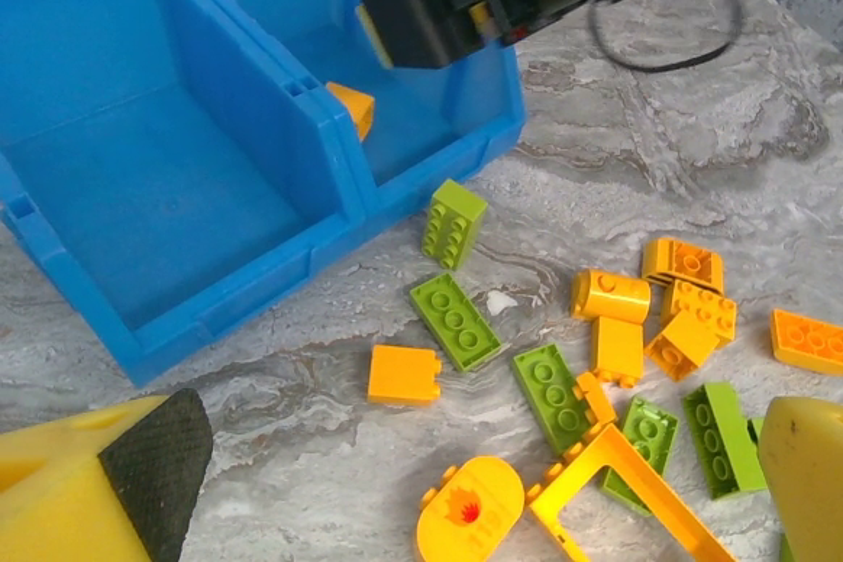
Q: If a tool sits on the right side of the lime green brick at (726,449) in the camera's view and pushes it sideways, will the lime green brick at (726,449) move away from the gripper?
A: No
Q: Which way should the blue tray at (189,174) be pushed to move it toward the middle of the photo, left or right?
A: Right
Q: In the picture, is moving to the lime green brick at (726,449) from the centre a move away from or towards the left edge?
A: Away from
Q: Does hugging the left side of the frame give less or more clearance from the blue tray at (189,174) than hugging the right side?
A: Less
